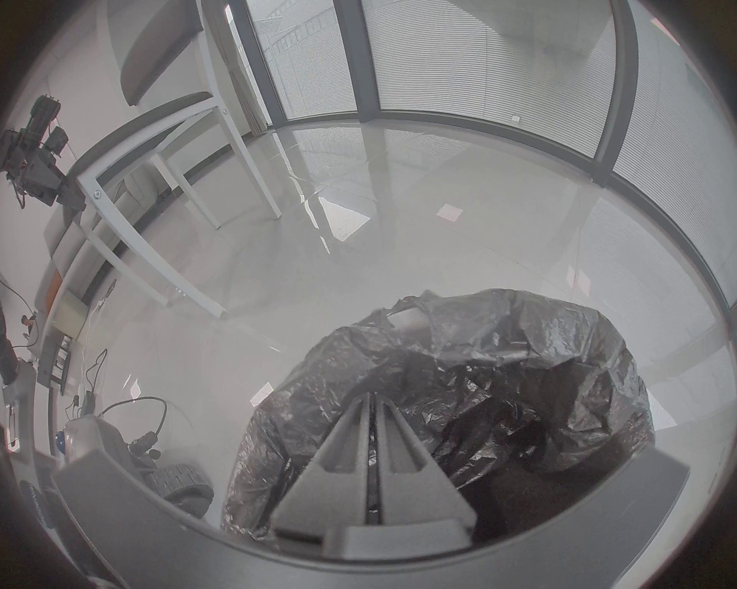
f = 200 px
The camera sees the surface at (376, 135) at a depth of nine hundred nine millimetres.
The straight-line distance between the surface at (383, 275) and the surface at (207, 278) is five hundred fifty-two millimetres.
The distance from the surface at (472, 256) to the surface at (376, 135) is nine hundred sixty-five millimetres.
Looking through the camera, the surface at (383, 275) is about four hundred two millimetres away.
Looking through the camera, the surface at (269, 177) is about eight hundred fifty-two millimetres away.
